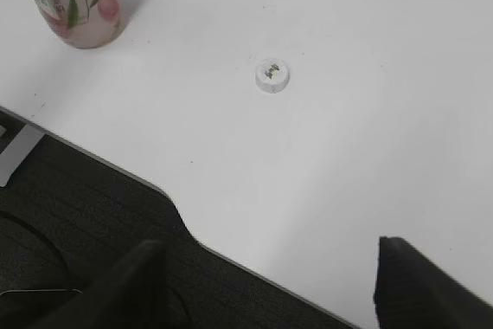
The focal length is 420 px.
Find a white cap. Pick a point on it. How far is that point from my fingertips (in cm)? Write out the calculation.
Where the fingertips would meet: at (274, 270), depth ≈ 12.1 cm
White cap: at (272, 72), depth ≈ 38.1 cm
Forward = object depth − fingertip depth = 38.1 − 12.1 = 26.0 cm
Right of the fingertips ≈ -0.5 cm
Down from the fingertips ≈ -12.4 cm
Straight-line distance = √(forward² + right² + down²) = √(26.0² + (-0.5)² + (-12.4)²) = 28.8 cm
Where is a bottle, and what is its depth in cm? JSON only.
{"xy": [83, 16], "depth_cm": 35.9}
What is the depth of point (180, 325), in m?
1.026
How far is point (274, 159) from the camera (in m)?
0.360
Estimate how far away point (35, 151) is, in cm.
117.6
